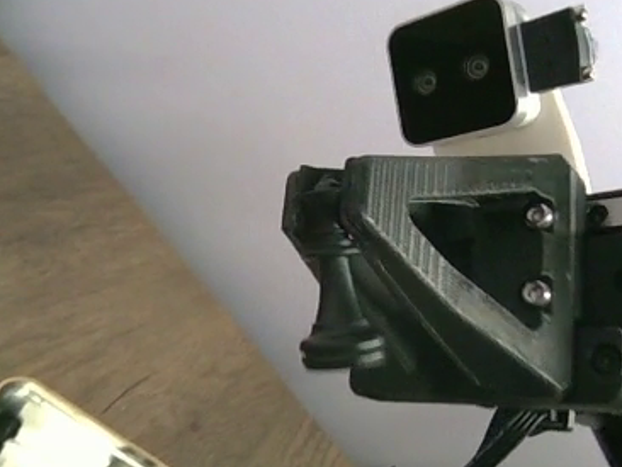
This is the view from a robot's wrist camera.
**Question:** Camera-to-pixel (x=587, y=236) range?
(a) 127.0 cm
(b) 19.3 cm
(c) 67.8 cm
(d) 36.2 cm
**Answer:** b

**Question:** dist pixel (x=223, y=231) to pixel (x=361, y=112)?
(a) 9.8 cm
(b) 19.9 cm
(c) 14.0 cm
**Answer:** b

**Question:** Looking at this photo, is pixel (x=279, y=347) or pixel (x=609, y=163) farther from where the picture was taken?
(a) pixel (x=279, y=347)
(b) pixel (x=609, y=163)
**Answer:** a

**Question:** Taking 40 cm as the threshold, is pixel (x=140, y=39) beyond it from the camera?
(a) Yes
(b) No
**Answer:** a

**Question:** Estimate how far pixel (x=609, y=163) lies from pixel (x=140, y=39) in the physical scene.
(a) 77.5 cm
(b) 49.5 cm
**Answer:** b

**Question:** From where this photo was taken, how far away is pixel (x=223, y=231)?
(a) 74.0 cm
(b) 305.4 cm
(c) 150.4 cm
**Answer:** a

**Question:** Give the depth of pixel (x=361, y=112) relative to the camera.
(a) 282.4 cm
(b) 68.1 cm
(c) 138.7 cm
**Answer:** b

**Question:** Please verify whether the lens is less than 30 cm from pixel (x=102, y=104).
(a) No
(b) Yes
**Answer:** a

